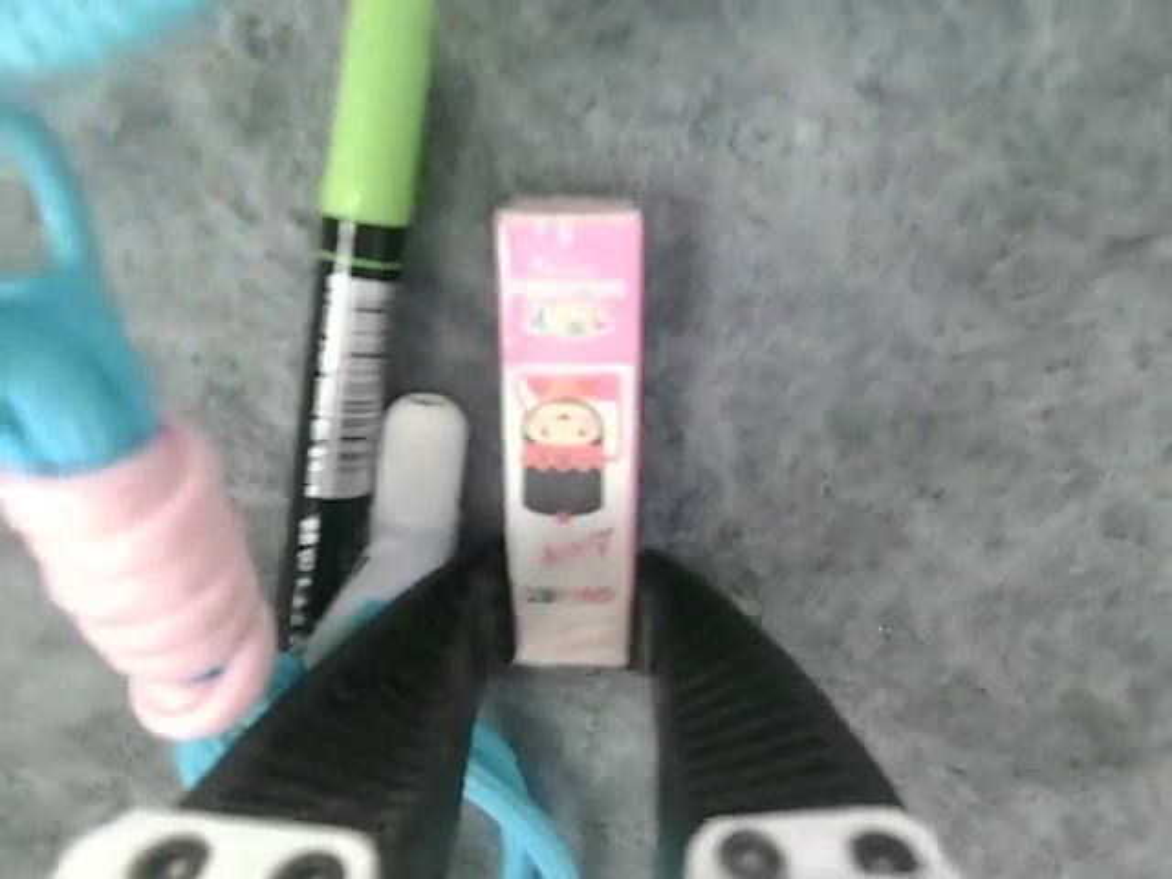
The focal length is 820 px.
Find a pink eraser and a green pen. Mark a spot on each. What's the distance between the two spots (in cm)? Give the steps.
Pink eraser: at (568, 255), depth ~ 9.1 cm
Green pen: at (368, 187), depth ~ 9.6 cm
Difference in the image plane ~ 2.5 cm
Depth difference = 9.6 - 9.1 = 0.5 cm
Distance = sqrt(difference in the image plane**2 + depth difference**2) = sqrt(2.5**2 + 0.5**2) = 2.5 cm
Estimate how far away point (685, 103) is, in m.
0.103
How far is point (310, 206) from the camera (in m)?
0.104
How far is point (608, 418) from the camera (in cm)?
9.8
